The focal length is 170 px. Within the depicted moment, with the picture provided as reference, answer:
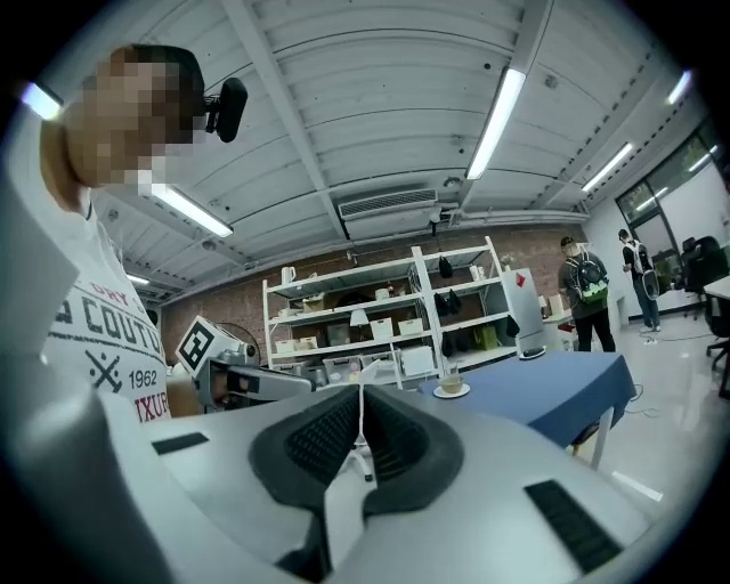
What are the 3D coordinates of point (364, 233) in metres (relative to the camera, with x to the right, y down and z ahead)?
(0.002, -0.937, 2.467)

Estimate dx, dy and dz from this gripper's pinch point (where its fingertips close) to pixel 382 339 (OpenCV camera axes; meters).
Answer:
(0.209, 0.420, 1.744)

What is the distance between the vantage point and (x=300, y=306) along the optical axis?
249.1cm

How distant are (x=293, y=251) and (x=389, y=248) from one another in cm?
158.7

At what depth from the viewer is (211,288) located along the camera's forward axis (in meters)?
2.897

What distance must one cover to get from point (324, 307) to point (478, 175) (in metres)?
2.298

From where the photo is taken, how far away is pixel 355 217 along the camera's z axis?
2.152 m

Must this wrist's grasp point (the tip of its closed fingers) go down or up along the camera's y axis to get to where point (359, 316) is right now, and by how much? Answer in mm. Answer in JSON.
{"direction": "down", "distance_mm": 170}

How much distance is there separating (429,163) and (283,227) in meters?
2.225

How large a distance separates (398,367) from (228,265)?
3.538 metres

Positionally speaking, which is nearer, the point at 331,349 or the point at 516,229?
the point at 331,349

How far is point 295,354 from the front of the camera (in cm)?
185.5

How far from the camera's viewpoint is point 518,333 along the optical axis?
158.8 centimetres

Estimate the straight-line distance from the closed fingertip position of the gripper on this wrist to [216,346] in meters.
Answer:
0.201

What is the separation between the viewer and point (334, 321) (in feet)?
7.860

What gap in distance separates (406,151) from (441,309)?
179.2 cm

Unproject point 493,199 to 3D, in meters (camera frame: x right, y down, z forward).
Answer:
(2.287, -1.727, 2.392)

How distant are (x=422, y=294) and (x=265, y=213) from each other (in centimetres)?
229.0

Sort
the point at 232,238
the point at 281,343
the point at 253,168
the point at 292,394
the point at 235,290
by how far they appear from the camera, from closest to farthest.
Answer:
1. the point at 292,394
2. the point at 253,168
3. the point at 281,343
4. the point at 232,238
5. the point at 235,290

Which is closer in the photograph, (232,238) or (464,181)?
(464,181)

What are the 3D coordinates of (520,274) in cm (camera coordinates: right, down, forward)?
(199.3, -28.1, 174.2)

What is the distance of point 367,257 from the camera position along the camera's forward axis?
2677 mm

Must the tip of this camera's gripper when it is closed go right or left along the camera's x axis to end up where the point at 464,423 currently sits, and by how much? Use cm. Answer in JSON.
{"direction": "right", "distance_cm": 5.3}

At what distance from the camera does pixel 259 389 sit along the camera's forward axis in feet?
0.562

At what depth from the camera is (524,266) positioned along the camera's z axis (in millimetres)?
2348

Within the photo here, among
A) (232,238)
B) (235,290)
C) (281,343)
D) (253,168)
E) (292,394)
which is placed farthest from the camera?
(235,290)

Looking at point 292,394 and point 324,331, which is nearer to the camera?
point 292,394
